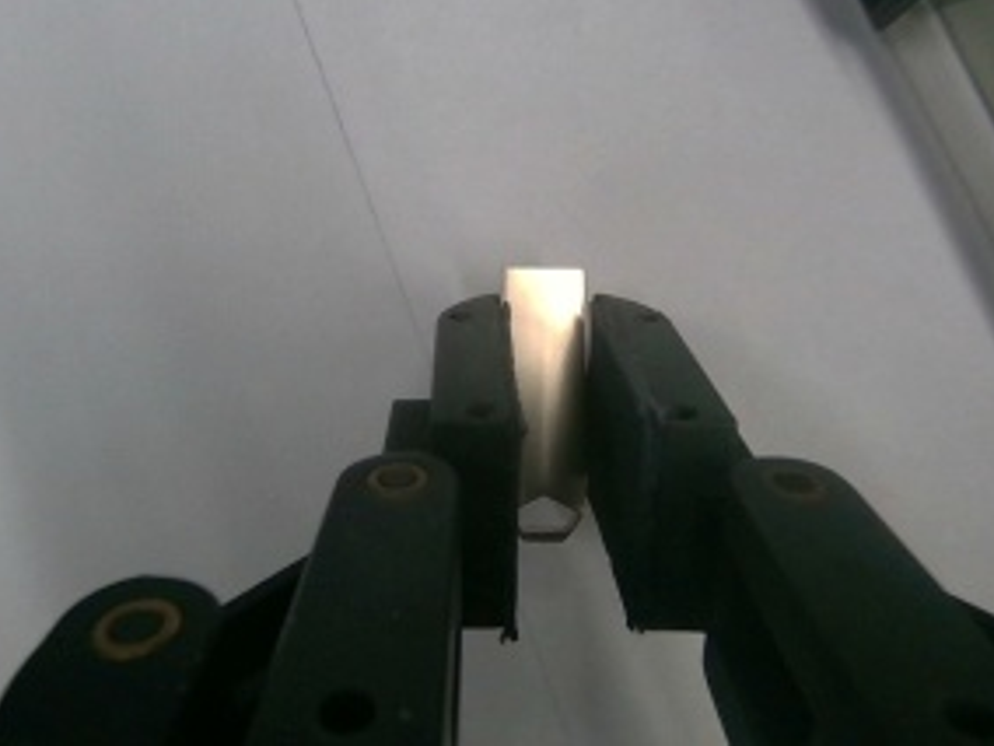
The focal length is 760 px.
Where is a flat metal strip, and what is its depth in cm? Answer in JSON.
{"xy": [544, 380], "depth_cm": 9.4}
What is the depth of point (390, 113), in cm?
13.2
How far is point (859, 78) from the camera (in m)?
0.127
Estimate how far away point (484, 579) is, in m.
0.074
